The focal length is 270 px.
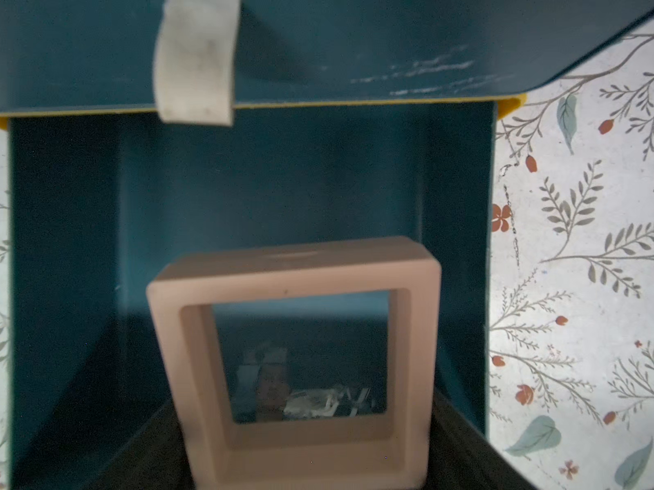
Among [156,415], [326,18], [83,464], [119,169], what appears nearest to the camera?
[326,18]

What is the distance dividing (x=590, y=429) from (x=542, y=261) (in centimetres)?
9.5

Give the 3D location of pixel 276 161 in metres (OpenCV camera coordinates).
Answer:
(-0.030, -0.046, 0.157)

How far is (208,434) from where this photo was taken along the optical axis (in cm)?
7.4

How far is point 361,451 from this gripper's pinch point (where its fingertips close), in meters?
0.021

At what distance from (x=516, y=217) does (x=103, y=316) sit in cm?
24.0

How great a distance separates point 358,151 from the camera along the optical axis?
0.520 ft

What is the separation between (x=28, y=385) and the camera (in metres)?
0.108

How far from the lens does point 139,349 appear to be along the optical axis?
0.156 meters

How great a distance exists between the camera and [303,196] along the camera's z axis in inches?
6.21

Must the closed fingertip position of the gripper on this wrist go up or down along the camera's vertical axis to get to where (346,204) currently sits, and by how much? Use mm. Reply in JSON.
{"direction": "up", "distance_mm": 72}

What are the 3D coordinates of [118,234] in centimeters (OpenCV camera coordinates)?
(-12.1, -0.6, 15.4)

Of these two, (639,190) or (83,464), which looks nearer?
(83,464)

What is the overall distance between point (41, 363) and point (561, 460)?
274 millimetres

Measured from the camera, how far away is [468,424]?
0.075 metres

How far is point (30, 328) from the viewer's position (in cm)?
10.9

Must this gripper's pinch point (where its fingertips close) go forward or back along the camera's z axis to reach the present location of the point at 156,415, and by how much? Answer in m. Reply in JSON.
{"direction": "back", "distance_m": 0.020}

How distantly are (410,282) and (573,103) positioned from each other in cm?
18.1

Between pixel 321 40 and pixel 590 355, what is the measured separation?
0.699ft

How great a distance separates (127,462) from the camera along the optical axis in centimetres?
6.7

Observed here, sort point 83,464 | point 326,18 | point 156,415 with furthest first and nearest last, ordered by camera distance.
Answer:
1. point 83,464
2. point 156,415
3. point 326,18

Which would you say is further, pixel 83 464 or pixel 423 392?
pixel 83 464

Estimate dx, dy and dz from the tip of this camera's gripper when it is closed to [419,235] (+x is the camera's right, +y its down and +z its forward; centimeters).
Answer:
(5.8, -5.5, 6.7)

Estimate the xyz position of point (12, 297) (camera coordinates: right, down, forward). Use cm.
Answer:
(-12.4, 1.9, 10.2)

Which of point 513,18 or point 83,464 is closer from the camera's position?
point 513,18

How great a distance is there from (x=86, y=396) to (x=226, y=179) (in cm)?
12.9

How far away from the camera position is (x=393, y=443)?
0.085 meters
